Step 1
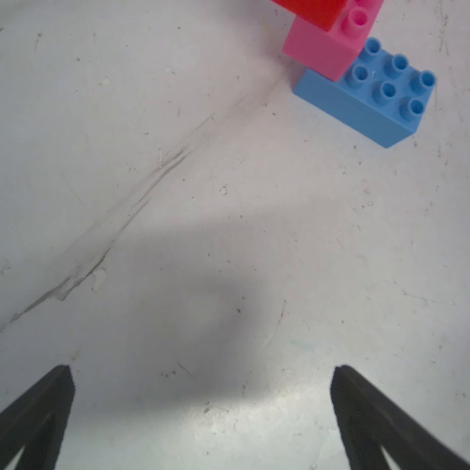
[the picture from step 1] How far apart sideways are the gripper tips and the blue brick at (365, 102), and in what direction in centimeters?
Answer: right by 8.1
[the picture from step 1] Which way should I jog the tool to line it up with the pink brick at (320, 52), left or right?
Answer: right
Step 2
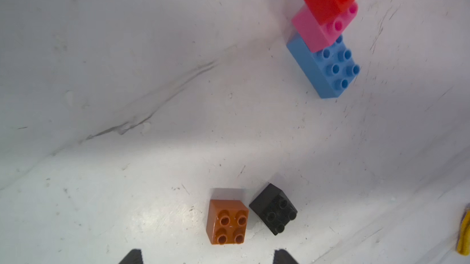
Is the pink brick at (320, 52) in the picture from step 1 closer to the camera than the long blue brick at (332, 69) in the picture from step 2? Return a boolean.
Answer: true
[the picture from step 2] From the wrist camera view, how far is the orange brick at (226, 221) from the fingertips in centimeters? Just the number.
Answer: 7.4
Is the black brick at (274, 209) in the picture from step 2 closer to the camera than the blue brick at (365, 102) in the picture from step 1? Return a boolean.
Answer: false
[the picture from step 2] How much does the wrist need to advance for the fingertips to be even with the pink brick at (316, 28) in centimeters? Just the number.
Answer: 10.0
